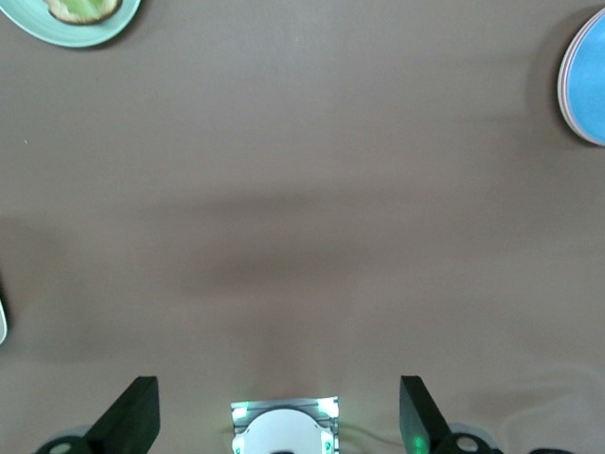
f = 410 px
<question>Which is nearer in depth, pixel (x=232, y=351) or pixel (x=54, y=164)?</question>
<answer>pixel (x=54, y=164)</answer>
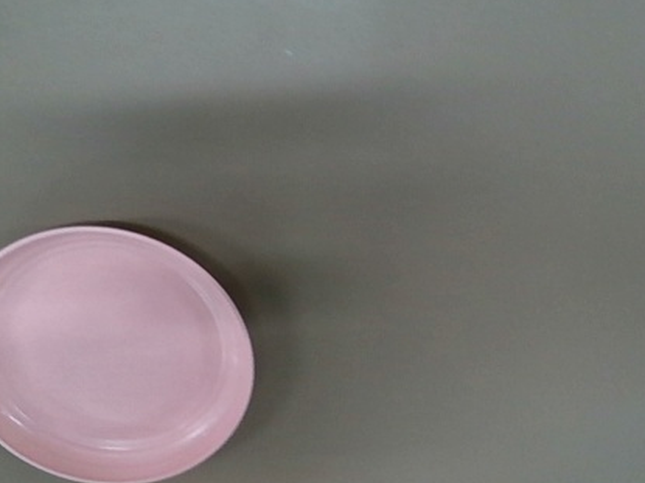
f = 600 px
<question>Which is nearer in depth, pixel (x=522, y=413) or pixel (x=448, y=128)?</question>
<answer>pixel (x=448, y=128)</answer>
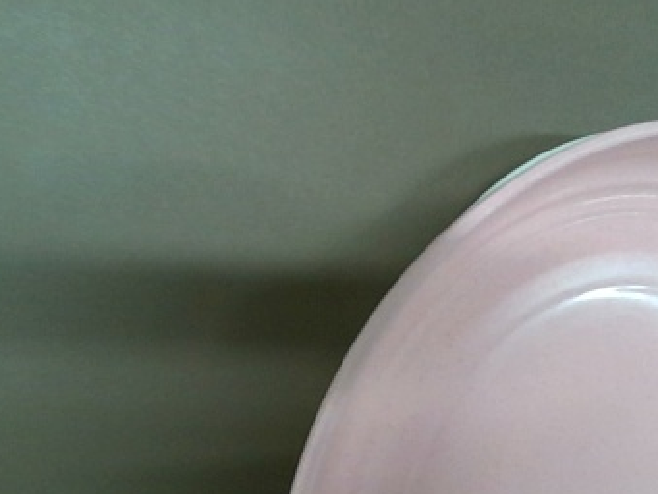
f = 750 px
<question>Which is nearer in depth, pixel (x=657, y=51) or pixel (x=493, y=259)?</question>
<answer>pixel (x=493, y=259)</answer>
